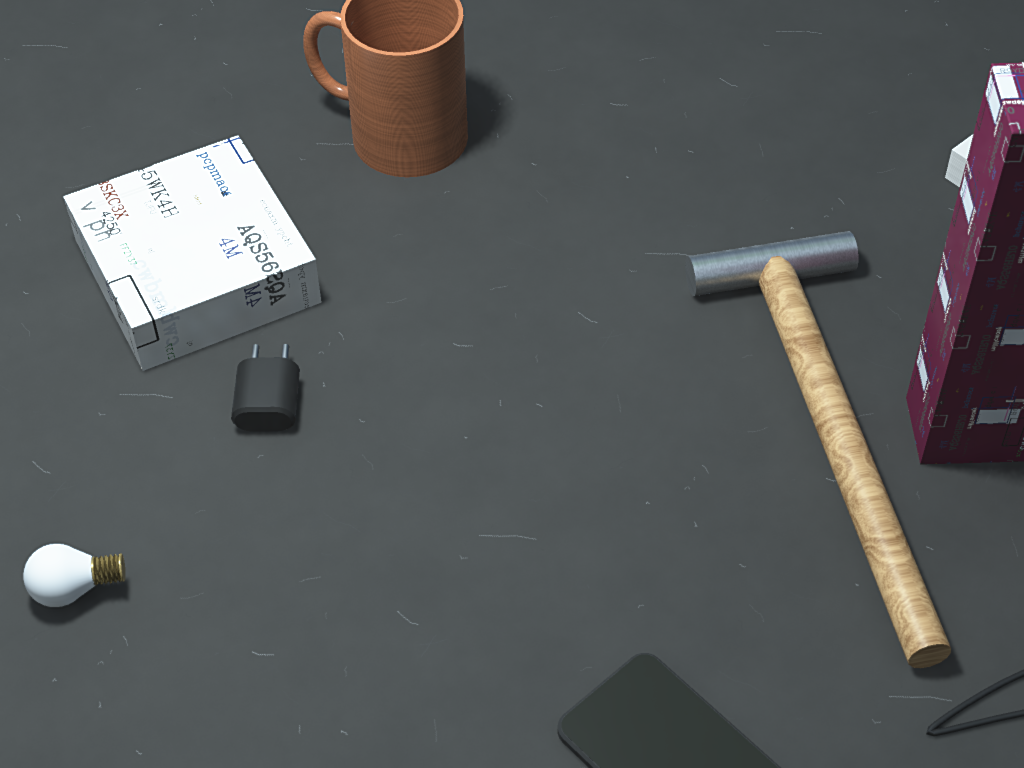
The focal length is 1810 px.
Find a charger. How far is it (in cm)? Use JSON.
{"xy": [265, 392], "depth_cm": 111.0}
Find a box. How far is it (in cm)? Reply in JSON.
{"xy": [193, 251], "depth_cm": 115.9}
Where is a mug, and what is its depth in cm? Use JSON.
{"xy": [401, 88], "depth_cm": 119.8}
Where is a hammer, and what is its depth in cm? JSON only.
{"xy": [833, 417], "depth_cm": 109.2}
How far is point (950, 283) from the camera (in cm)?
101.5
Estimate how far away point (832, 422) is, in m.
1.091
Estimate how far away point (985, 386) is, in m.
1.042
